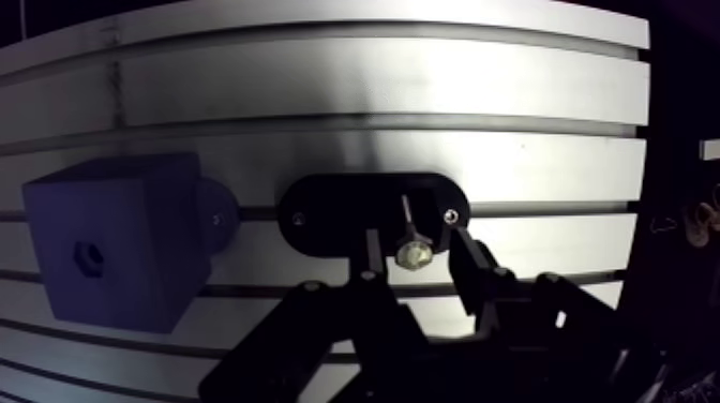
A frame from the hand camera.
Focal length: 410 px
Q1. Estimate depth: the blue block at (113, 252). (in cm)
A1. 16.2 centimeters

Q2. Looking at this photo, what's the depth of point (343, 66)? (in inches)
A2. 8.1 inches

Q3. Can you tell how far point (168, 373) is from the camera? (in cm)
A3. 26.6 centimeters

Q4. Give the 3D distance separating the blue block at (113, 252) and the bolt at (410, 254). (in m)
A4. 0.133 meters

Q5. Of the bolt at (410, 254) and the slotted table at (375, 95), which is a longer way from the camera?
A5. the slotted table

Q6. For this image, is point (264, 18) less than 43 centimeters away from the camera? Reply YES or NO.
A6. YES

